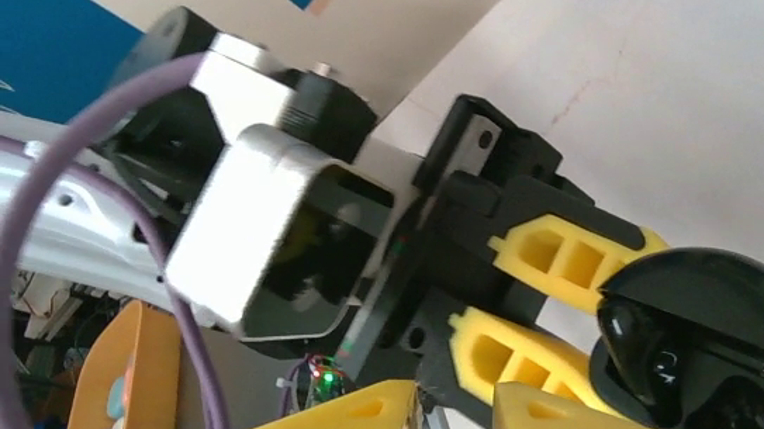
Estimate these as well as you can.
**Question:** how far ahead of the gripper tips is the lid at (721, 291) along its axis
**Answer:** 0.5 inches

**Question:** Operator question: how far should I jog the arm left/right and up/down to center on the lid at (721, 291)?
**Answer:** 1.9 inches right / 0.6 inches up

